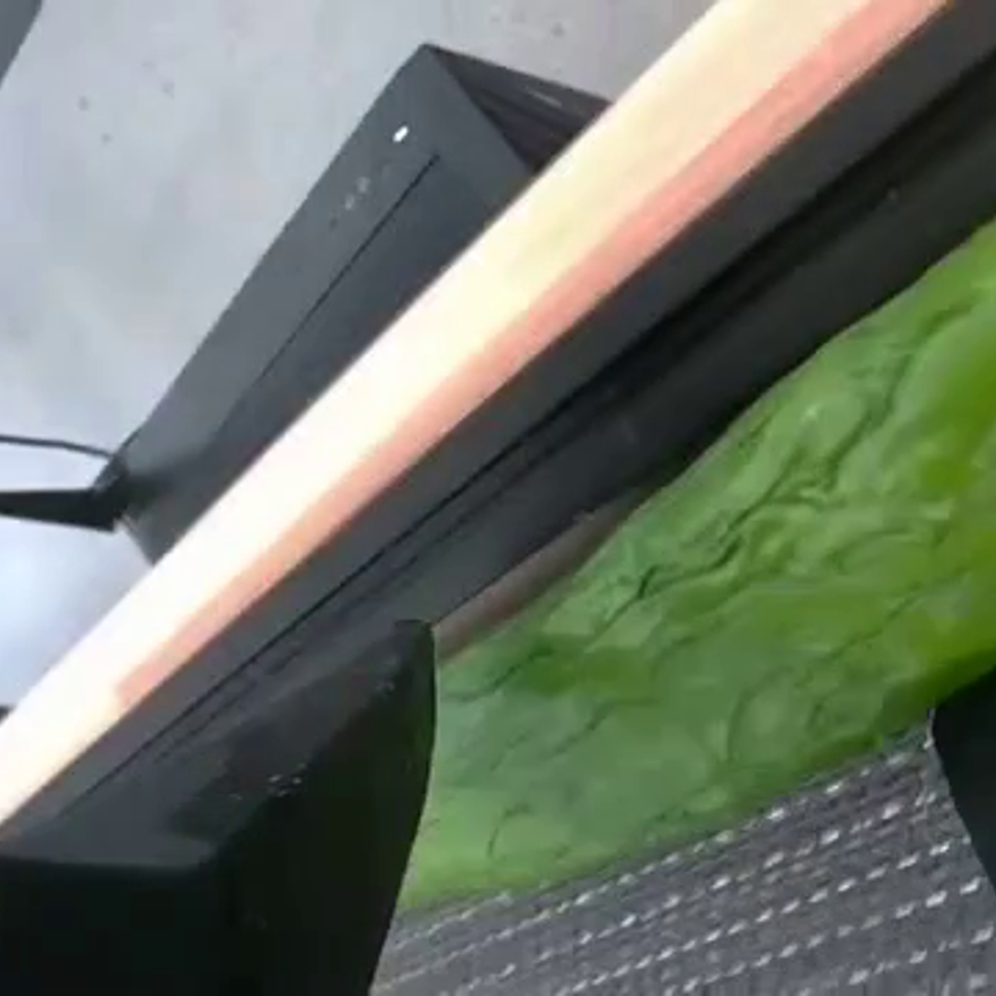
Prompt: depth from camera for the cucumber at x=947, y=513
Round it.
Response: approximately 9 cm

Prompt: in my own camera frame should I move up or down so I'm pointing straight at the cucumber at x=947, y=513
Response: up

